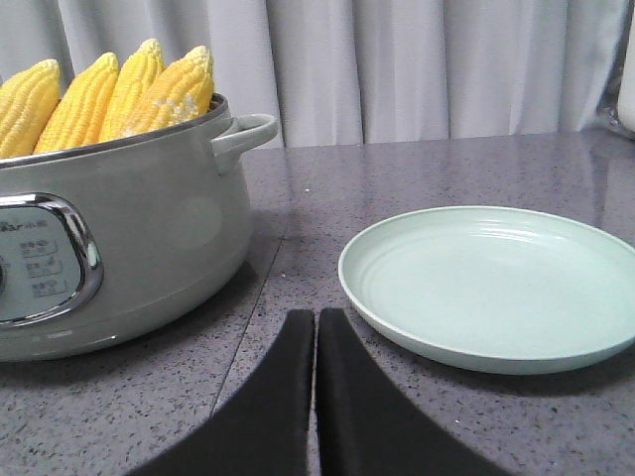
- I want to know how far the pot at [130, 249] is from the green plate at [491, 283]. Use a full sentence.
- distance from the pot at [130, 249] to the green plate at [491, 283] is roughly 23.9 cm
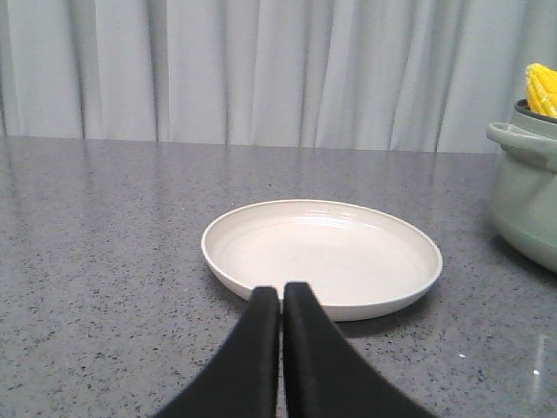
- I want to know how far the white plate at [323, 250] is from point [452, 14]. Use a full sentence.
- distance from the white plate at [323, 250] to point [452, 14] is roughly 53.9 cm
